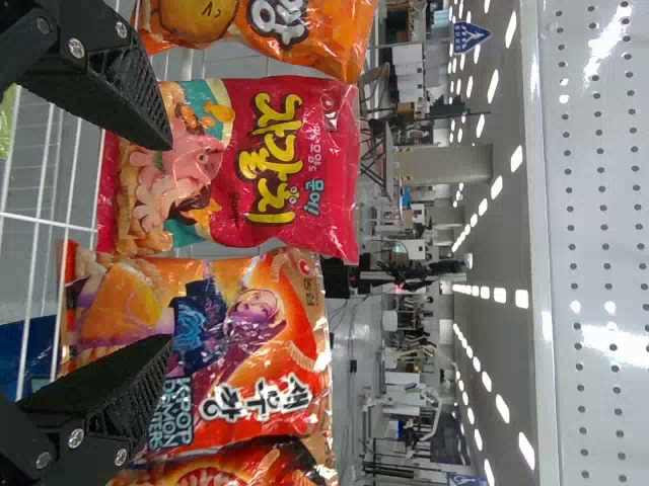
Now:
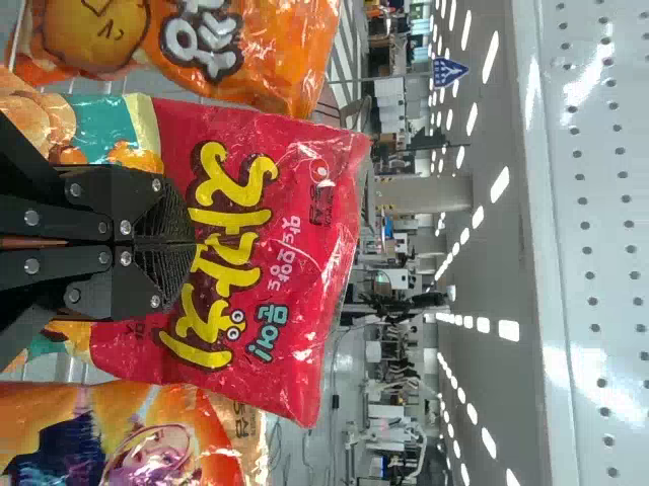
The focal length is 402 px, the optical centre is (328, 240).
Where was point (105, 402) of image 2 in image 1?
[221, 271]
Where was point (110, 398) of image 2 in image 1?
[224, 269]
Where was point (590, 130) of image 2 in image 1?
[571, 79]
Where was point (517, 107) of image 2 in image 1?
[516, 64]
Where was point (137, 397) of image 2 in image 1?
[241, 270]
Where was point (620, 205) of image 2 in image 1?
[590, 136]
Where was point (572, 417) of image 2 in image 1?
[547, 287]
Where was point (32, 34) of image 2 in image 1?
[151, 14]
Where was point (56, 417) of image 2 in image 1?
[193, 277]
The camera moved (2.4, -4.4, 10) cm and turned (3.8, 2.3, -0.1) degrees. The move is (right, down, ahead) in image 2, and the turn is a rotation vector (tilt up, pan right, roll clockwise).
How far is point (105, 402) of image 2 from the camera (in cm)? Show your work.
Match in image 1: (221, 271)
Lens distortion: small
Without the rotation = (221, 271) rotated by (-3.8, -2.3, 0.1) degrees = (203, 298)
Disparity in y = 298 - 402 = -104 px
Pixels from centre = 298 - 240 = 58 px
Depth = (focal length * move down - pixels from centre * move ahead) / disparity = (402 * (-4.4) - 58 * 10) / (-104) = (-1768.8 - 580) / (-104) = -2348.8 / (-104) = 22.6 cm
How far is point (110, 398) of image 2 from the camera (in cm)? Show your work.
Match in image 1: (224, 269)
Lens distortion: small
Without the rotation = (224, 269) rotated by (-3.8, -2.3, 0.1) degrees = (206, 296)
Disparity in y = 296 - 398 = -102 px
Pixels from centre = 296 - 240 = 56 px
Depth = (focal length * move down - pixels from centre * move ahead) / disparity = (402 * (-4.4) - 56 * 10) / (-102) = (-1768.8 - 560) / (-102) = -2328.8 / (-102) = 22.8 cm
